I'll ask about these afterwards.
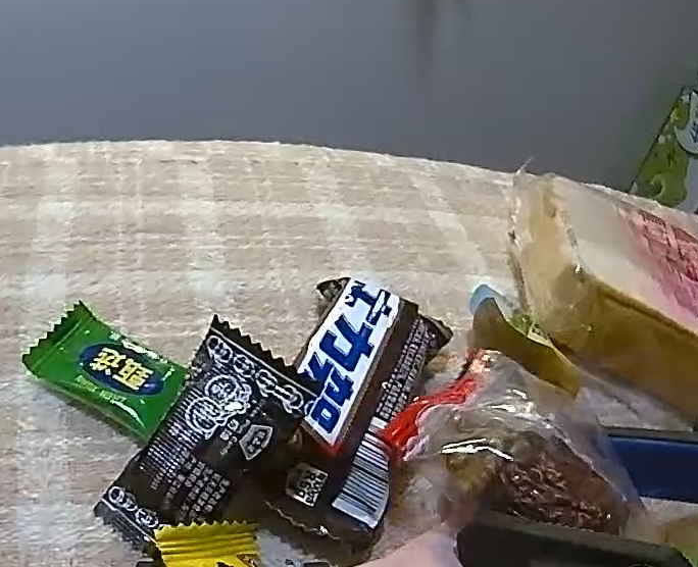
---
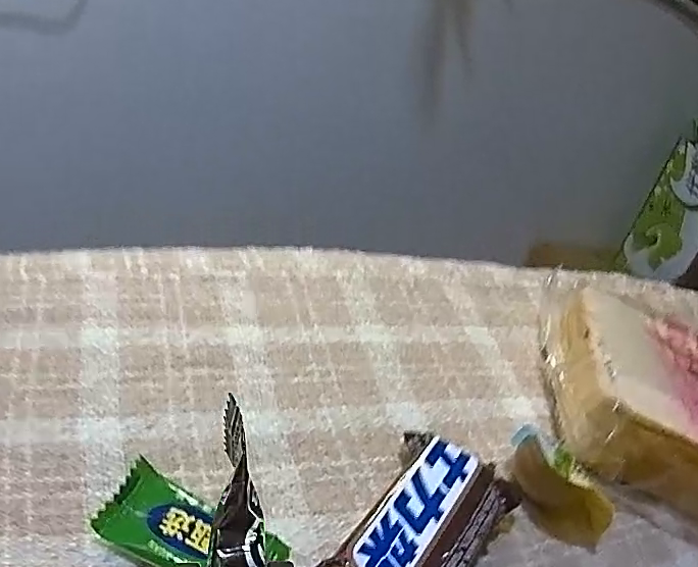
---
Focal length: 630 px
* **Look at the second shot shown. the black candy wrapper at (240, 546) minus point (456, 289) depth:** -175 millimetres
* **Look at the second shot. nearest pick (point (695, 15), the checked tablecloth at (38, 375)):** The checked tablecloth at (38, 375)
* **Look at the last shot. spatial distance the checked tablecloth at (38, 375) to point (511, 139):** 718 millimetres
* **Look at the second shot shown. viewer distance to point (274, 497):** 165 millimetres
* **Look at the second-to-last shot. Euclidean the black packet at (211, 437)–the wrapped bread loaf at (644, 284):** 156 millimetres
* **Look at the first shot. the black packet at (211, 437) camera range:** 121 millimetres
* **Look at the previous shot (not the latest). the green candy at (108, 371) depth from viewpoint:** 143 millimetres
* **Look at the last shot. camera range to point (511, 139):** 784 millimetres
